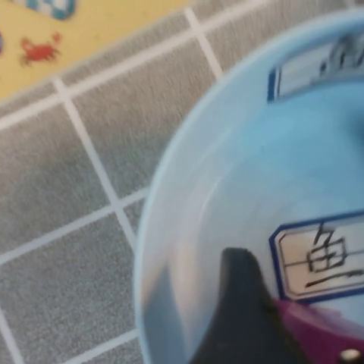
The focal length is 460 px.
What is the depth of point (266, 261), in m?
0.144
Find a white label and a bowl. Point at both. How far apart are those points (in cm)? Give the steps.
White label: at (334, 254), depth: about 14.4 cm
Bowl: at (224, 151), depth: about 13.6 cm
Offset across the image: about 4.7 cm
Depth offset = 14.4 - 13.6 = 0.8 cm
Total distance = sqrt(offset across the image^2 + depth offset^2) = sqrt(4.7^2 + 0.8^2) = 4.8 cm
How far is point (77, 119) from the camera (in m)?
0.148
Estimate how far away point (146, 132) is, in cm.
14.8
